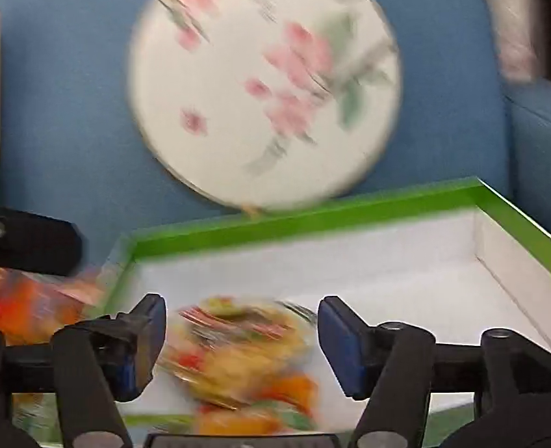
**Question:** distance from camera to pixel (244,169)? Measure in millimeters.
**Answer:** 368 mm

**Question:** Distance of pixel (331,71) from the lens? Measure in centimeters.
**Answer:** 33.9 cm

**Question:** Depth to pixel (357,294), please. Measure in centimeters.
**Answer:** 36.7 cm

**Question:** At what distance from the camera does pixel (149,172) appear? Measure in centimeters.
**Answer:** 39.1 cm

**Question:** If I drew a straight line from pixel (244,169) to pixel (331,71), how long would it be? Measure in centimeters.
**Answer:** 9.9 cm

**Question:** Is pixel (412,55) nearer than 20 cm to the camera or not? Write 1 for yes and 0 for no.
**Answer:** 0

